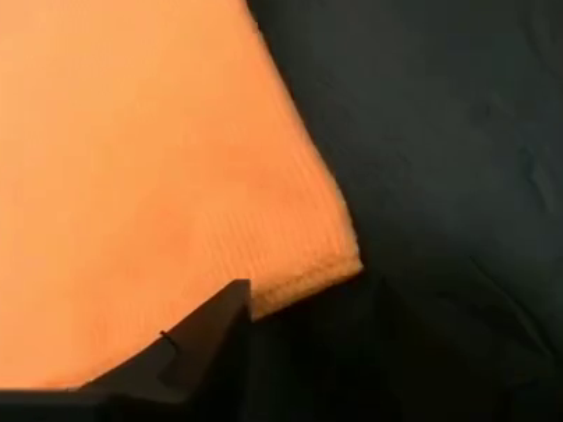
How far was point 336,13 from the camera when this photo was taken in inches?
5.16

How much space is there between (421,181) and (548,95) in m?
0.035

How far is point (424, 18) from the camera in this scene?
0.123m

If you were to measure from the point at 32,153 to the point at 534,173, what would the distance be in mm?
156

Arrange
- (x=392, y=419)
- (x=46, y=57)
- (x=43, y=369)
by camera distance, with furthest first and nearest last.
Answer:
(x=46, y=57) > (x=43, y=369) > (x=392, y=419)

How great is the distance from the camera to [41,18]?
16.6 cm

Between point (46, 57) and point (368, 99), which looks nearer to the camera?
point (368, 99)

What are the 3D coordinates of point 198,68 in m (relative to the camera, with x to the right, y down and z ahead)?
(-0.026, -0.045, 0.142)

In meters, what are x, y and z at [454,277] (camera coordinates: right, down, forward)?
(0.041, 0.016, 0.108)

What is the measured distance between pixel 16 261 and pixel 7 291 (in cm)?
1.1

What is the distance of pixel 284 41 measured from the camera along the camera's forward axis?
0.135 m

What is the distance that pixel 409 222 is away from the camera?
4.49 inches

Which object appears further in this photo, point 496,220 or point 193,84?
point 193,84

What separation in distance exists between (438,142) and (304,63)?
1.76 inches

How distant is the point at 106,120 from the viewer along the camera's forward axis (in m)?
0.149

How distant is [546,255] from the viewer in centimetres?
10.3

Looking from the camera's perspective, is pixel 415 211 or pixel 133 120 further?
pixel 133 120

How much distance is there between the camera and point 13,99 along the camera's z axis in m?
0.164

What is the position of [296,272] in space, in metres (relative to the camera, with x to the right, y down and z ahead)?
(0.004, 0.016, 0.120)

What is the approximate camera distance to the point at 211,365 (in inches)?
2.53

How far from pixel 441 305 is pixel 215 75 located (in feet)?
0.310

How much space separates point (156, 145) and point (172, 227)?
0.027 meters

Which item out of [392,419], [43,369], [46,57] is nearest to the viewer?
[392,419]
